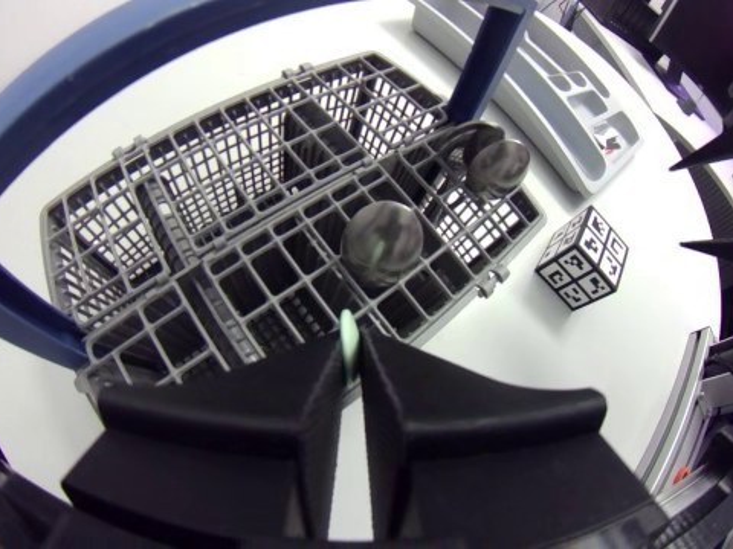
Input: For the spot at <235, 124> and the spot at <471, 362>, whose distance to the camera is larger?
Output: The spot at <471, 362>
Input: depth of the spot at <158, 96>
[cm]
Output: 28.1cm
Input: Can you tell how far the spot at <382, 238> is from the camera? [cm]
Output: 11.5cm
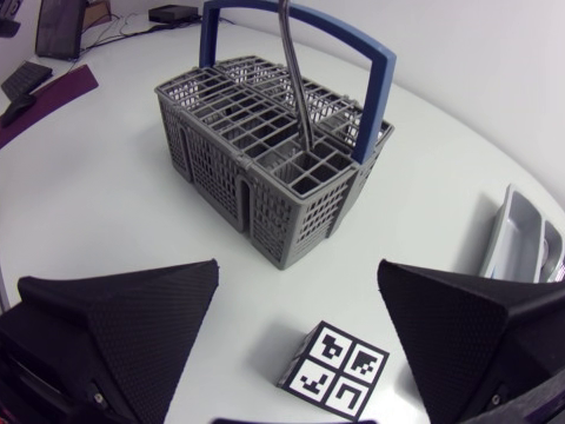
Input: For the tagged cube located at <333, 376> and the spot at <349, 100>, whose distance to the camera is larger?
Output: The spot at <349, 100>
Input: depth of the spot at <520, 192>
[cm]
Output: 30.7cm
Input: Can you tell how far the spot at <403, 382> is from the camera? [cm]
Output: 20.3cm
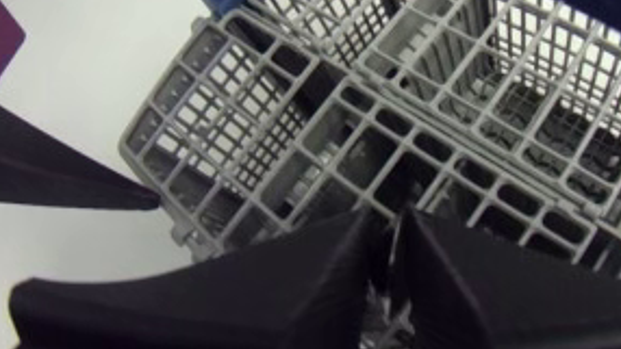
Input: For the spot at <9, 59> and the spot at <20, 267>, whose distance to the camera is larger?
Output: The spot at <9, 59>
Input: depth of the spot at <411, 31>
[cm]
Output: 15.9cm
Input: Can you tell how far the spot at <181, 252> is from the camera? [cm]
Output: 30.0cm
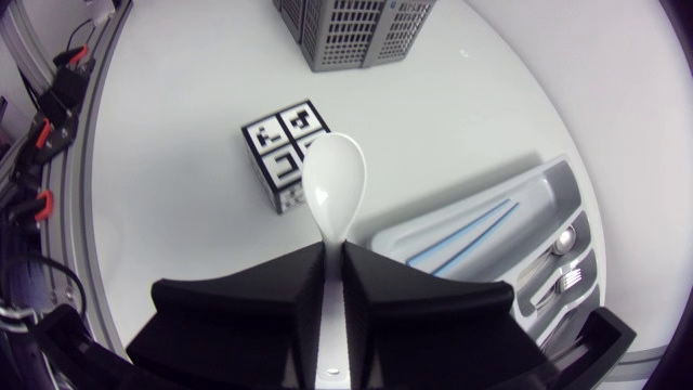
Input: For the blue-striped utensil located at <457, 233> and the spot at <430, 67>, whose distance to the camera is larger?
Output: The spot at <430, 67>
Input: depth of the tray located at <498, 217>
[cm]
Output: 25.5cm
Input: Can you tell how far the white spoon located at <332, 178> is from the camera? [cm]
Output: 10.0cm
